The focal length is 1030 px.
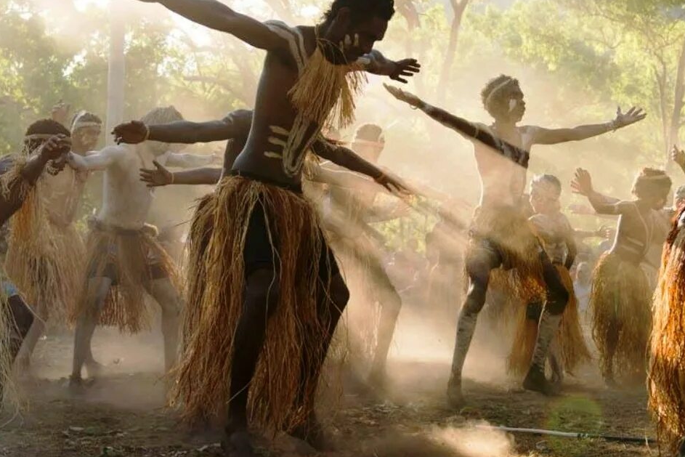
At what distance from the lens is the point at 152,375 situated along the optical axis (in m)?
7.20

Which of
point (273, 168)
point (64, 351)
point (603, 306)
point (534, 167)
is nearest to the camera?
point (273, 168)

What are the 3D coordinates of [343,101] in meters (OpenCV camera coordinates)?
(0.01, -0.55, 4.42)

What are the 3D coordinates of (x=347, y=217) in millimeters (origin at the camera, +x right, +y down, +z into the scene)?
(33, -72, 6781)

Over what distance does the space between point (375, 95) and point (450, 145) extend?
204 inches

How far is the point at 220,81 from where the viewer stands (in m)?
24.2

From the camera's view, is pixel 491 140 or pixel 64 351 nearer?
pixel 491 140

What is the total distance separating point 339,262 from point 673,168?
1459 cm

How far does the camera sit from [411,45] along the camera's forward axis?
25330mm

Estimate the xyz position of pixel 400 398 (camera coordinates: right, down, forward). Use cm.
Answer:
(35, 103, 630)

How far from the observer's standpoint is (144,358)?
8397mm

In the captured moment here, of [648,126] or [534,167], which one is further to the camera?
[648,126]

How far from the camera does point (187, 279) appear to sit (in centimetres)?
469

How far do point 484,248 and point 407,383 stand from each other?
121 centimetres

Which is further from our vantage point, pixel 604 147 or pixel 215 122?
pixel 604 147

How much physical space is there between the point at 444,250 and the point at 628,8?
13656 millimetres

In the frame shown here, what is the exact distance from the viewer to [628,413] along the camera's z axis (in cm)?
595

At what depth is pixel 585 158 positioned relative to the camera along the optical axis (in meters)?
37.3

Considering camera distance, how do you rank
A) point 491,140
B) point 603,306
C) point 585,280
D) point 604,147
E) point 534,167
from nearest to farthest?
point 491,140, point 603,306, point 585,280, point 534,167, point 604,147

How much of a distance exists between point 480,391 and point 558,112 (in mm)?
31908

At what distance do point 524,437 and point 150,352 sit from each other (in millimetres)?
4534

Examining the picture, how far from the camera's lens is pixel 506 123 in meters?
6.44

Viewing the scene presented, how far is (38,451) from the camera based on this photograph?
4431 millimetres
